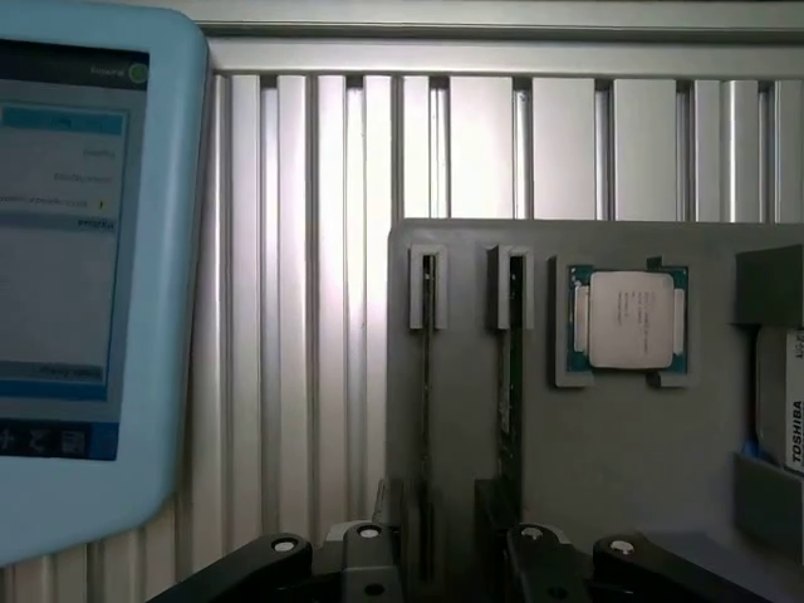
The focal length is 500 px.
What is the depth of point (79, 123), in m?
0.199
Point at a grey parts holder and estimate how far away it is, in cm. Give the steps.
Location: (623, 452)
Endpoints: (388, 401), (749, 404)
Size in pixels = √((749 - 388)² + (404 - 401)²) = 361 px
Physical size ≈ 16.9 cm
Depth = focal length · physical size / size in pixels = 500 · 16.9 / 361 = 23.4 cm
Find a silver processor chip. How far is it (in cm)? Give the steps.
Location: (632, 302)
Endpoints: (632, 271), (632, 368)
Size in pixels = 368 - 271 = 97 px
Physical size ≈ 4.2 cm
Depth = focal length · physical size / size in pixels = 500 · 4.2 / 97 = 21.6 cm
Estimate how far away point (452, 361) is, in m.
0.226
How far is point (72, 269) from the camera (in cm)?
19.8
